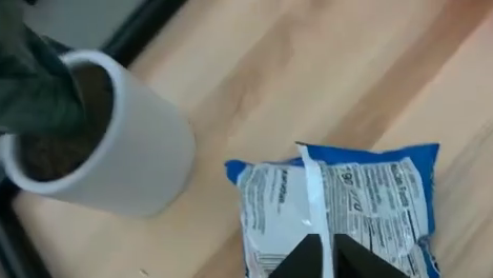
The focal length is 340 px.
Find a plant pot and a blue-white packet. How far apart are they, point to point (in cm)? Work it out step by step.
Plant pot: pixel (128, 180), depth ≈ 22.1 cm
Blue-white packet: pixel (378, 182), depth ≈ 19.5 cm
Offset across the image ≈ 15.7 cm
Depth offset = 22.1 - 19.5 = 2.6 cm
Total distance = sqrt(offset across the image^2 + depth offset^2) = sqrt(15.7^2 + 2.6^2) = 15.9 cm
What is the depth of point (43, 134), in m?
0.208
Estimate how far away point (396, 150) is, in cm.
20.5
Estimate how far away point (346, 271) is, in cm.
8.5
